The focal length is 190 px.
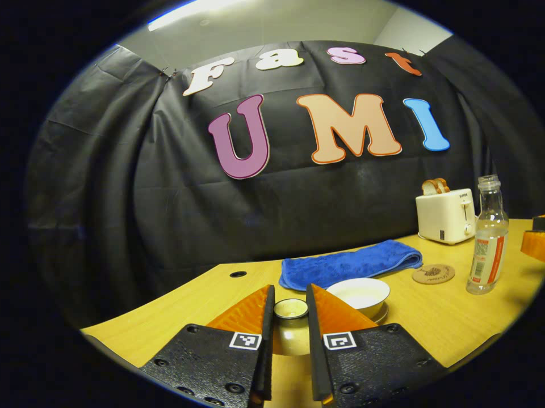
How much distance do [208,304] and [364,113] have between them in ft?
2.56

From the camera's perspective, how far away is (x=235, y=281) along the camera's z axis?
440 millimetres

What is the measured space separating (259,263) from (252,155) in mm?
415

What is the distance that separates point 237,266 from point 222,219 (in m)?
0.20

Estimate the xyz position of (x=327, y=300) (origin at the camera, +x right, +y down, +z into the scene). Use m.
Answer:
(0.036, 0.075, 0.106)

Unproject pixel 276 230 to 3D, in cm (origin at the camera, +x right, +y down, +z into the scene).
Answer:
(1.2, 10.7, 63.8)

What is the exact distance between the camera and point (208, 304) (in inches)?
11.85

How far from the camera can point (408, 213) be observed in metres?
0.52

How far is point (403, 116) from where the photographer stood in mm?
492

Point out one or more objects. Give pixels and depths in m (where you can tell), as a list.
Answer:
- folded blue towel [351, 263]: 0.358 m
- uncovered teacup [359, 293]: 0.191 m
- bottle [487, 238]
- pale teacup lid [291, 309]: 0.101 m
- cork coaster [433, 273]: 0.217 m

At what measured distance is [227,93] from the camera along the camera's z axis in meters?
0.63

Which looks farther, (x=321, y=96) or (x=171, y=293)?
(x=321, y=96)

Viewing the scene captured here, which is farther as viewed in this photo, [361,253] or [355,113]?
[355,113]

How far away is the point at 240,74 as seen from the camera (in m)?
0.62

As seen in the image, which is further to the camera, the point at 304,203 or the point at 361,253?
the point at 304,203

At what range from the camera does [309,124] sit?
1.836 feet

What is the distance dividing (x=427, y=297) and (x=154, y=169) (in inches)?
33.93

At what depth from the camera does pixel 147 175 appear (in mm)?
562
